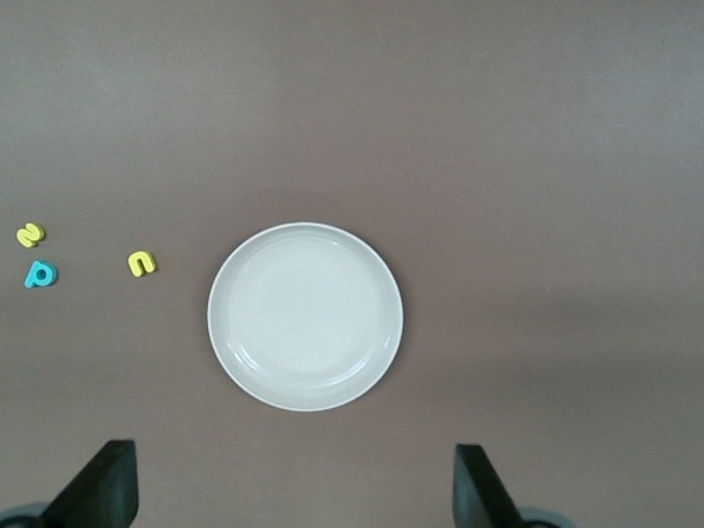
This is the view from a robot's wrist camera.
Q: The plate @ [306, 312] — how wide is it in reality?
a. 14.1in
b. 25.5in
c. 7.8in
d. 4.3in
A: c
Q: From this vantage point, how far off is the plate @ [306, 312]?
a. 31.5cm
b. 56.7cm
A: b
